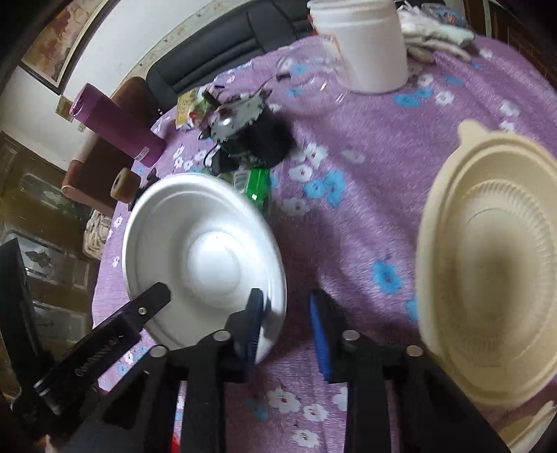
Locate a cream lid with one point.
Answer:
(533, 429)

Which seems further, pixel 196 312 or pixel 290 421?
pixel 196 312

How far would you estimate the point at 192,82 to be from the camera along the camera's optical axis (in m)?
0.944

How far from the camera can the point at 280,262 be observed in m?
0.104

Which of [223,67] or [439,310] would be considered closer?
[439,310]

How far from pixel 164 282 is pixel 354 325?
14.8cm

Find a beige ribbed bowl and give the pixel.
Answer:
(487, 279)

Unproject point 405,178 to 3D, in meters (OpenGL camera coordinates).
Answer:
(0.087, 0.044, -0.133)

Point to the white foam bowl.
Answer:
[195,251]

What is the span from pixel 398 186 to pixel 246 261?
11.9 centimetres

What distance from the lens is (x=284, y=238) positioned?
15.6 cm

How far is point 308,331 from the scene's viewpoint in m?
0.130

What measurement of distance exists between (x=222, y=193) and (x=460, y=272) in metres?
0.145

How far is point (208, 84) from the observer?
26.8 cm

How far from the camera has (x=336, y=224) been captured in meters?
0.140

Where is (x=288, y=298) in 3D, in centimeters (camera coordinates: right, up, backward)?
(0.3, -4.0, -14.2)

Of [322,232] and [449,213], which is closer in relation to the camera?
[449,213]

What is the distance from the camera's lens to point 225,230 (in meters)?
0.150

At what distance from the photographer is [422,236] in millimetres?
74

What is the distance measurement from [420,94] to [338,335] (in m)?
0.225
